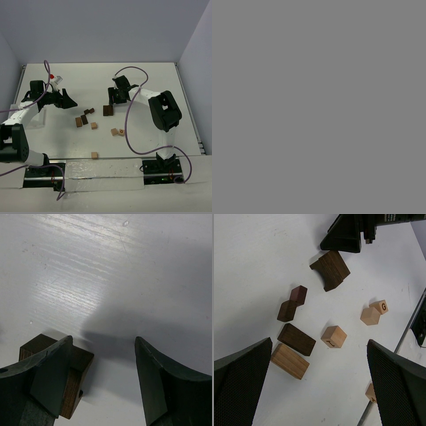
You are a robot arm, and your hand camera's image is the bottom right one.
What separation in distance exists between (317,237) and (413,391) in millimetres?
343

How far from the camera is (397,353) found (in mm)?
470

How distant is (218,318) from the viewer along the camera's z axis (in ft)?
0.744

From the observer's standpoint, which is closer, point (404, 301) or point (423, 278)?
point (404, 301)

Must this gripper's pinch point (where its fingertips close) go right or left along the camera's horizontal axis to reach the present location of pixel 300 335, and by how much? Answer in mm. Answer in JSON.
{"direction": "left", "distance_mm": 30}

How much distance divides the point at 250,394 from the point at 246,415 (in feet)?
0.039

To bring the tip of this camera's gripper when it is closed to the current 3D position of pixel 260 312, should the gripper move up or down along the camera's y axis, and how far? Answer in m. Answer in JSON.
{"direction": "up", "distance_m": 0.030}

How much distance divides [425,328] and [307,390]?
1.562ft

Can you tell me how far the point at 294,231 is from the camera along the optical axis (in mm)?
315

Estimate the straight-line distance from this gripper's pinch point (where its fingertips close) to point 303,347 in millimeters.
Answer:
136

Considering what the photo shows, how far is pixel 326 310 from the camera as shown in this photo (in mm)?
336

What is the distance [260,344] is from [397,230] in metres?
0.618

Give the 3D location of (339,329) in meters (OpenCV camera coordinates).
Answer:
(0.036, 0.018, 0.312)

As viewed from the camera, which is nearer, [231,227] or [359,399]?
[231,227]

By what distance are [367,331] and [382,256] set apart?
0.233 m

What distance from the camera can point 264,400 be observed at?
0.247 m

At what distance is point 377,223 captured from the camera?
27.6cm

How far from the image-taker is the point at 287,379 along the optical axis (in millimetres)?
273

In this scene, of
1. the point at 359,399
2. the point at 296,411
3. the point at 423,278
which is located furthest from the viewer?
the point at 423,278

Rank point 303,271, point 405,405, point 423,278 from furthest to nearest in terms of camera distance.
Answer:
point 423,278 > point 303,271 > point 405,405

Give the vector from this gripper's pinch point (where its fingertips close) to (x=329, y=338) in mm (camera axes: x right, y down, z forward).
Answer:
(17, 13, 154)

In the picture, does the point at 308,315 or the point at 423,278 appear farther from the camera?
the point at 423,278

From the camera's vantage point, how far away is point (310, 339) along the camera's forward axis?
11.40 inches

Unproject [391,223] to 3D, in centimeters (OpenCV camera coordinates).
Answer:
(11.5, -15.5, 27.1)

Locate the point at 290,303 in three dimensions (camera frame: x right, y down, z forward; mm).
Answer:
(-45, -25, 262)

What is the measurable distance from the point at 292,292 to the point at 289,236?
0.105 meters

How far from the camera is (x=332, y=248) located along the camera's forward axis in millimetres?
318
